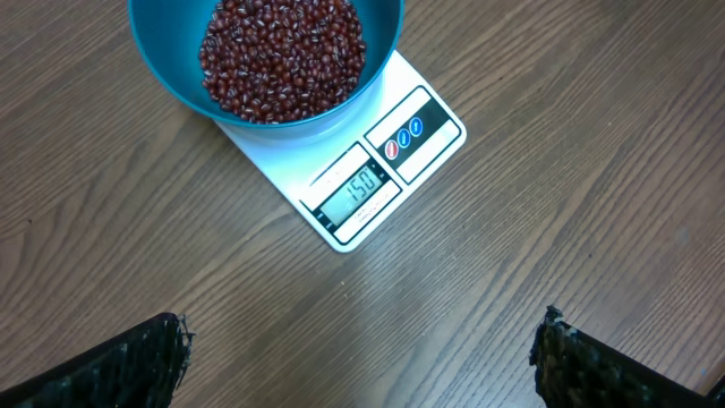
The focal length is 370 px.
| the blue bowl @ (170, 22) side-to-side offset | 13.1cm left. |
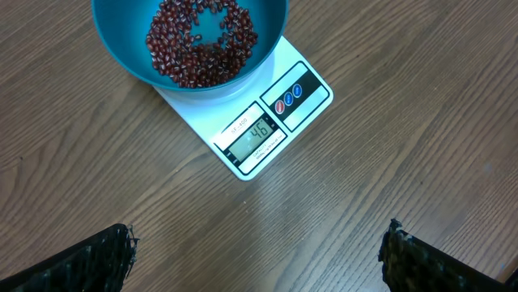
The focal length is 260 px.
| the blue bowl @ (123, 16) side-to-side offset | 13.1cm left. |
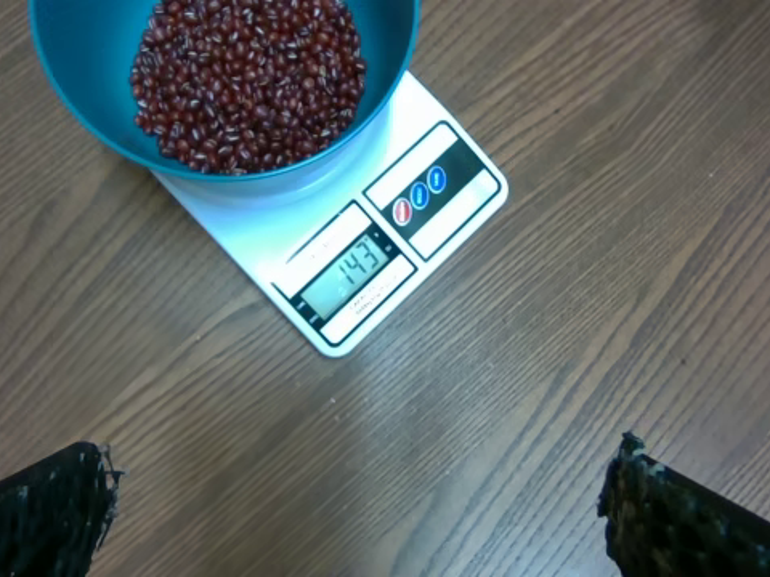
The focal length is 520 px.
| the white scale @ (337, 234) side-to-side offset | 1.4cm left. |
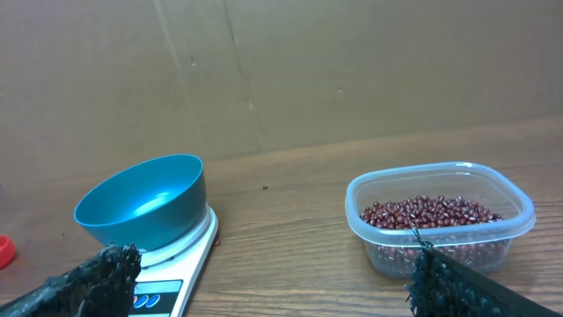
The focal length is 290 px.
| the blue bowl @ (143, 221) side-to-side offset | 15.1cm left. |
